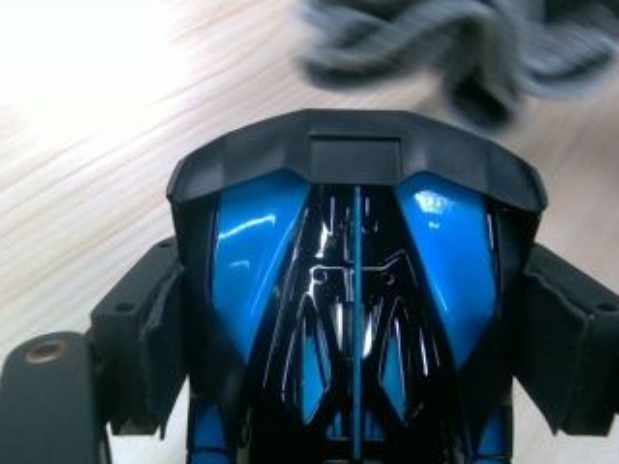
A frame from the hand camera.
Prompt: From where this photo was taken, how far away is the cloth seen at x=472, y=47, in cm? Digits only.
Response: 14.8

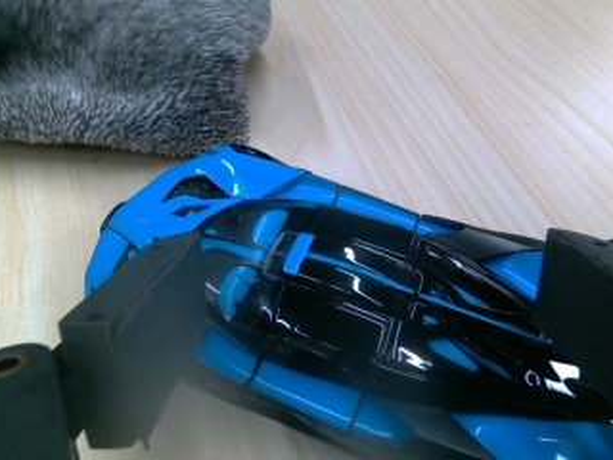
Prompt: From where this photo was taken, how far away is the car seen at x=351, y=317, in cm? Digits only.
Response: 9.3

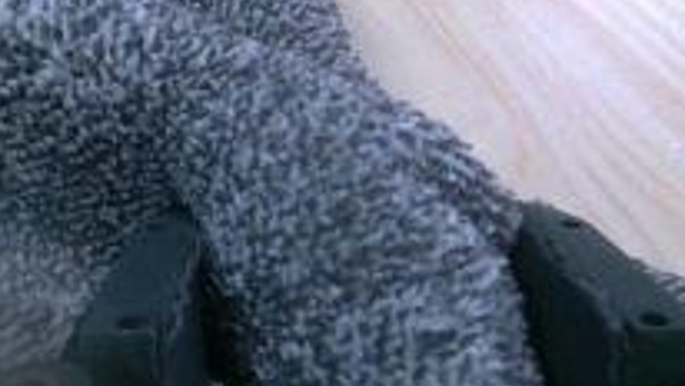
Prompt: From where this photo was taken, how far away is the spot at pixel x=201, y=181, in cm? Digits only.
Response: 9.1

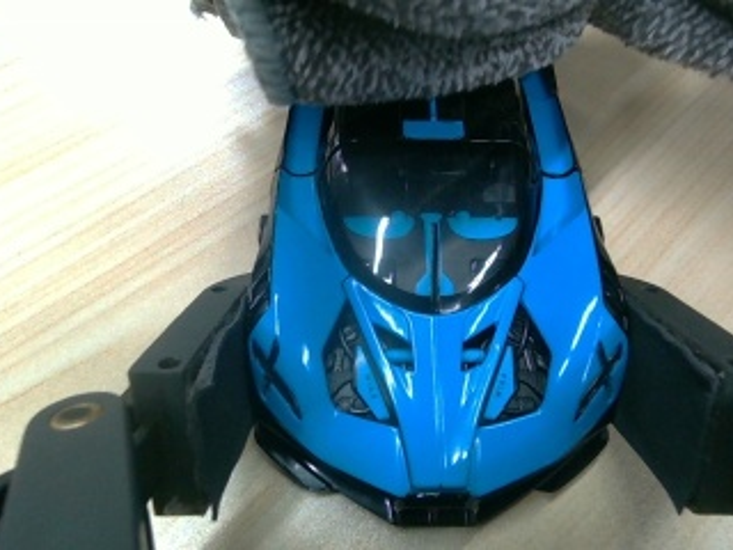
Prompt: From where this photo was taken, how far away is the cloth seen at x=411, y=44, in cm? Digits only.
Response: 8.1

